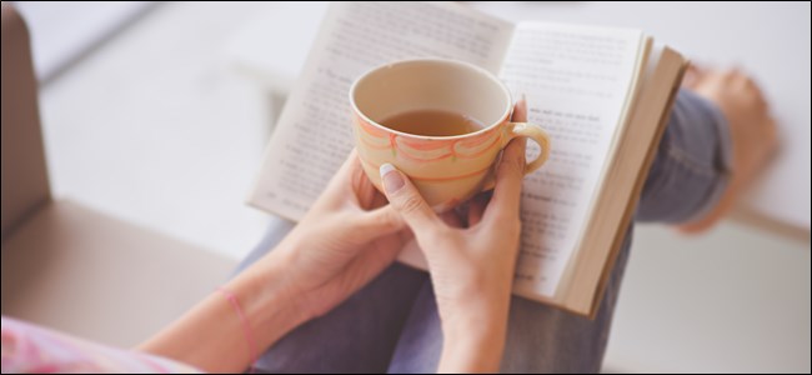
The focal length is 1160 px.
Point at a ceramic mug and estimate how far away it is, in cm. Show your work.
Pixel: (437, 154)
Opposite edges: (350, 101), (547, 156)
Span in the image = √((547 - 350)² + (156 - 101)²) = 205 px
Actual span ≈ 11.7 cm
Depth = focal length × actual span / span in the image = 1160 × 11.7 / 205 = 66.2 cm
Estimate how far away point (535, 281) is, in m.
0.727
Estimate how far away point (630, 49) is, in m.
0.735
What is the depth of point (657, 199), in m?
0.879
